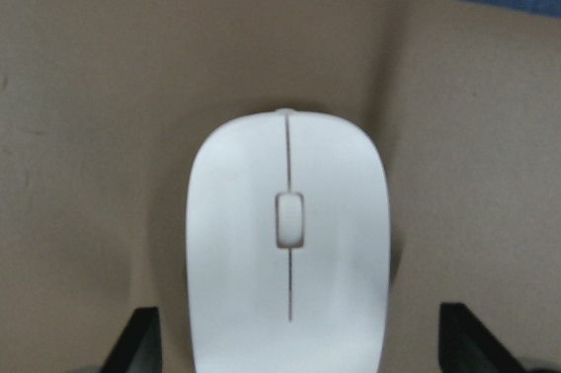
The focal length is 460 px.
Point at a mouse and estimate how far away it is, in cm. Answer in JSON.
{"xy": [287, 213], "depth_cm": 12.4}
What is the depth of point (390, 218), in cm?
15.0
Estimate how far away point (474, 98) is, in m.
0.137
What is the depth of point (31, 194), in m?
0.143
